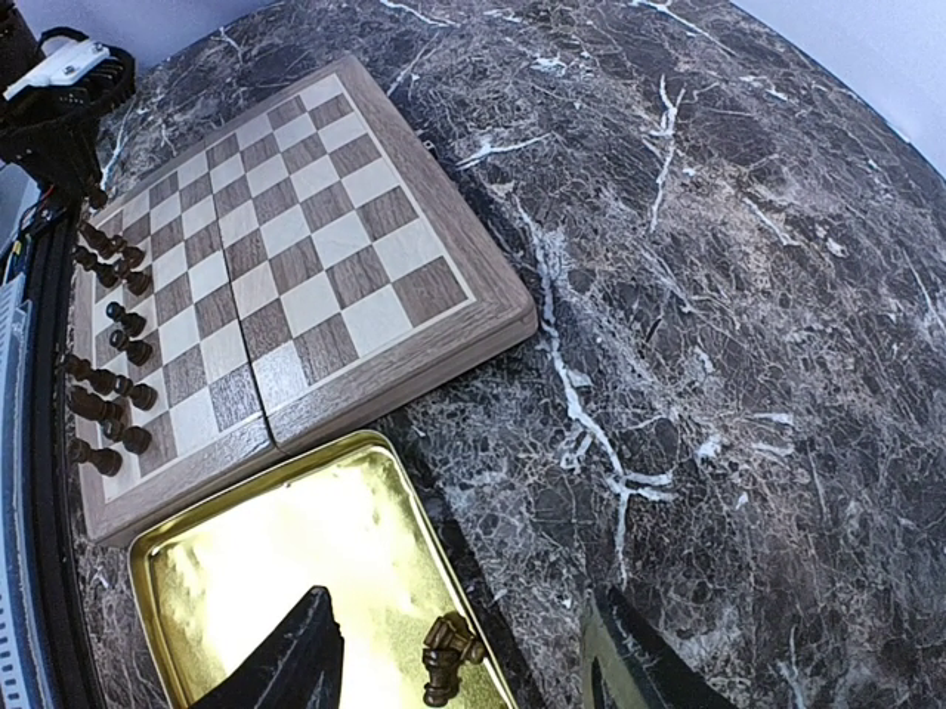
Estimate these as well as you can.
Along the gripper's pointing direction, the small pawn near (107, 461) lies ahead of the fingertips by 4.9 in.
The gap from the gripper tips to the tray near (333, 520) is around 6.3 in.
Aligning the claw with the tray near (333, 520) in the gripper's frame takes 2.5 in to the left and 3.5 in down.
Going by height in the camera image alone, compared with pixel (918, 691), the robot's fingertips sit higher.
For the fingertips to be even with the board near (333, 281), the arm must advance 7.7 in.
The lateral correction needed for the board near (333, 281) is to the left.
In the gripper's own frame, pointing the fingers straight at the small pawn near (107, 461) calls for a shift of 7.9 in to the left and 2.7 in down.
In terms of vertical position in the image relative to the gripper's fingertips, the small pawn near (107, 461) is further up.
